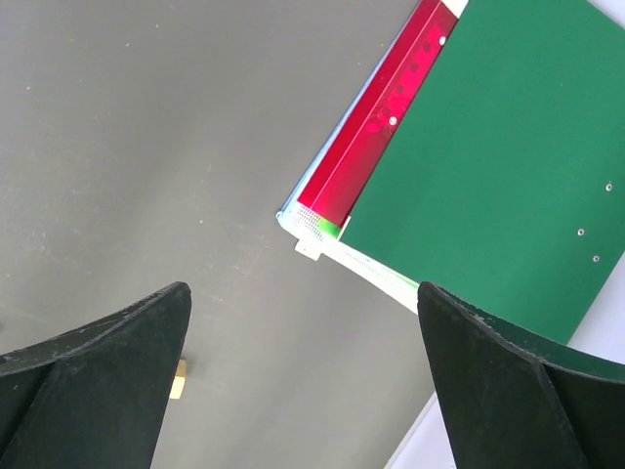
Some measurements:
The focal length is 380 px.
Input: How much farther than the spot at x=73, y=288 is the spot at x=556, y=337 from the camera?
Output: Roughly 8.1 cm
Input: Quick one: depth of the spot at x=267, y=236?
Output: Roughly 36.8 cm
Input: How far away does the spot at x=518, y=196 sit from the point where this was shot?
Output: Roughly 38.2 cm
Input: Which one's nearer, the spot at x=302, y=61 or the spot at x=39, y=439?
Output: The spot at x=39, y=439
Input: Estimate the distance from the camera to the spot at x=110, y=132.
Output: Roughly 30.9 cm
